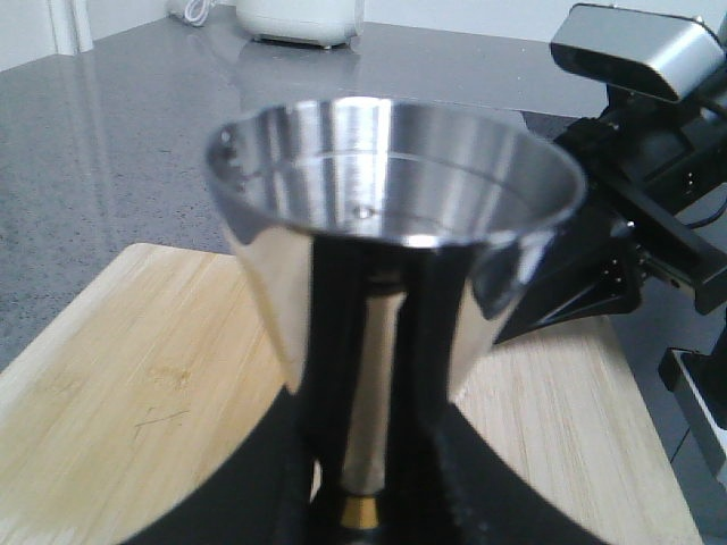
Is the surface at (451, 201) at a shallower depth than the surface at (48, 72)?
Yes
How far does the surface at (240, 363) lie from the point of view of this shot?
0.256 m
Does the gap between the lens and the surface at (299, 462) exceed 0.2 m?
No
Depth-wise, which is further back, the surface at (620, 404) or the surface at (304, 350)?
The surface at (620, 404)
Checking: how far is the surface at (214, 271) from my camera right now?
0.317 m
